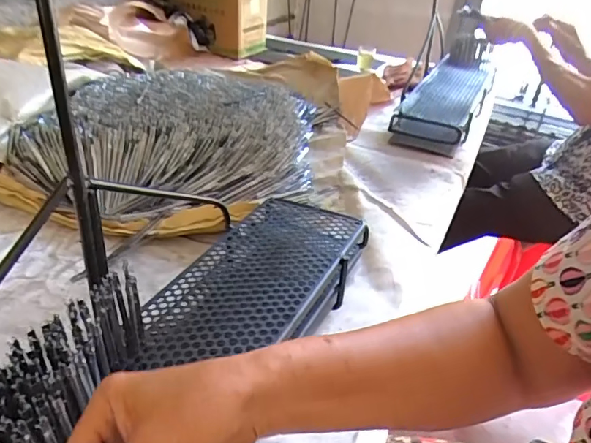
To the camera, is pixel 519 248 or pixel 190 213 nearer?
pixel 190 213

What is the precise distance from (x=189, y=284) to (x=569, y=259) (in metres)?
0.344

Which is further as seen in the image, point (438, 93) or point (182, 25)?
point (182, 25)

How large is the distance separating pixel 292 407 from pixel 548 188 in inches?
38.05

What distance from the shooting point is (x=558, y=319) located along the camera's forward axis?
300 millimetres

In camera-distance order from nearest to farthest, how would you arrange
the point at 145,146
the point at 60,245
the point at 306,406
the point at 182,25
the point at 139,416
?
the point at 139,416
the point at 306,406
the point at 60,245
the point at 145,146
the point at 182,25

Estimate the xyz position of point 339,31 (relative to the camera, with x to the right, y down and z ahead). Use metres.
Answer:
(0.237, -1.045, 2.660)

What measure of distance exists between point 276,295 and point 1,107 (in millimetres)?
592

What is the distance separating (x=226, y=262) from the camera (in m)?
0.537

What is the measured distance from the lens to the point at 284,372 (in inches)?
10.90

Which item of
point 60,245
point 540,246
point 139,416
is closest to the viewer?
point 139,416

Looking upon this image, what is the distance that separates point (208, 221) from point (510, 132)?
217.1cm

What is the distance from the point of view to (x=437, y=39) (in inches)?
55.84

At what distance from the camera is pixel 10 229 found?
2.292 feet

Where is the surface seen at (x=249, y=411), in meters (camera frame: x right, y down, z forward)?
(-0.026, 0.104, 0.263)

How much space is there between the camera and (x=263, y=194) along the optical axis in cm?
80.1

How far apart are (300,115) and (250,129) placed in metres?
0.238

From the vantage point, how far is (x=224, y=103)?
905 mm

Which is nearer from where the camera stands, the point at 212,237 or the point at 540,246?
the point at 212,237

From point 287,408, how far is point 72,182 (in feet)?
0.705

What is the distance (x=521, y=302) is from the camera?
1.159ft

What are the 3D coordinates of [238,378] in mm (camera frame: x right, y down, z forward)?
(-31, 85, 262)

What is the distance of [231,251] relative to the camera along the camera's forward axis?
0.558 m
